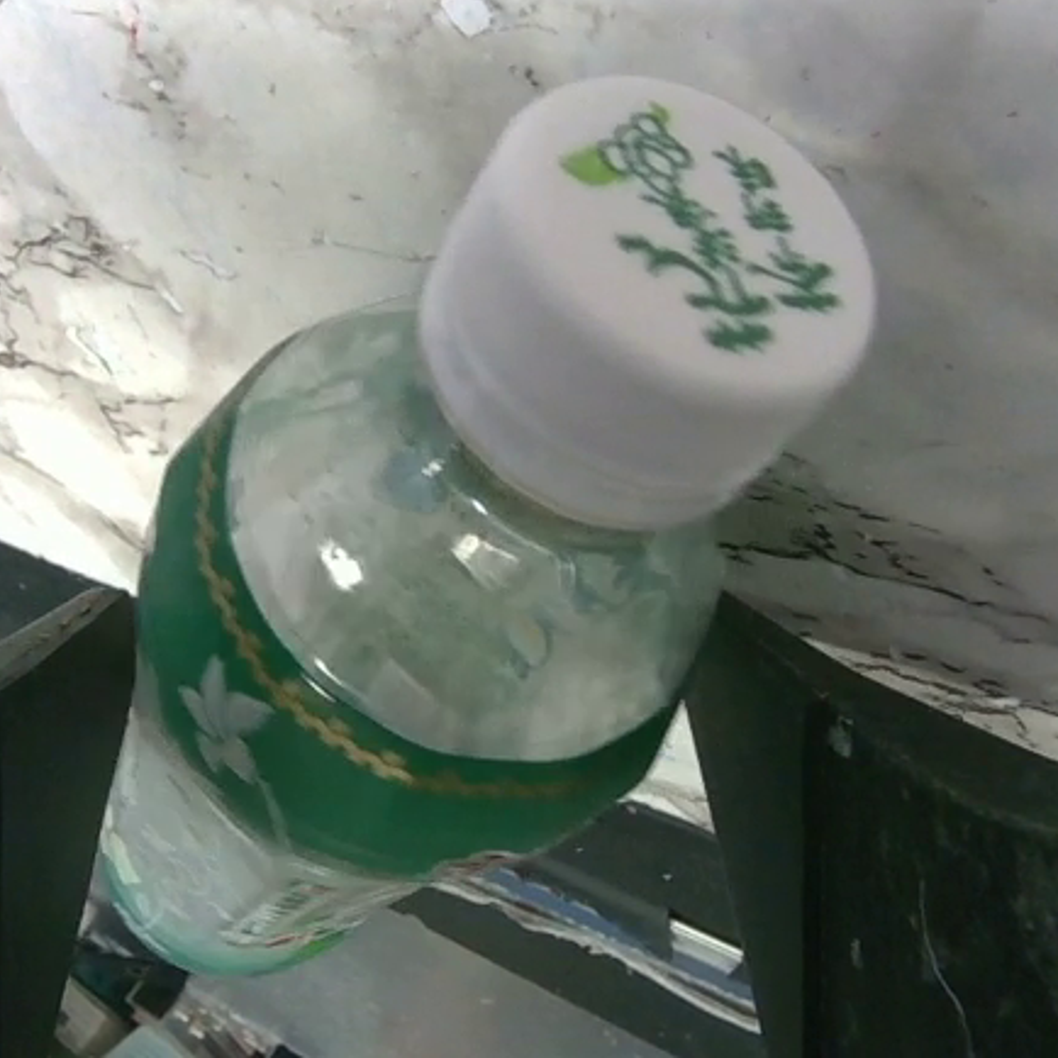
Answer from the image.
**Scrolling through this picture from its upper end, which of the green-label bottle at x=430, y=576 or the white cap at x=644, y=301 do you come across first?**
the white cap

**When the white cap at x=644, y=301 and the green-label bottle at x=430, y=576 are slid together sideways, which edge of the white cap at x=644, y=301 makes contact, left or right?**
left

